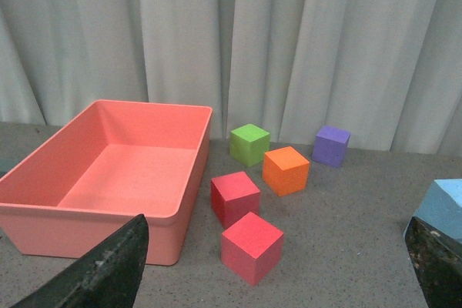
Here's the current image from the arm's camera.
[INFO] gripper advance to level with the block at (252, 242): 0.214m.
[INFO] the block at (252, 242) vert. offset from the gripper axis, wrist cam: 0.207m down.
[INFO] the block at (252, 242) lateral position vs fingertips: 0.002m to the left.
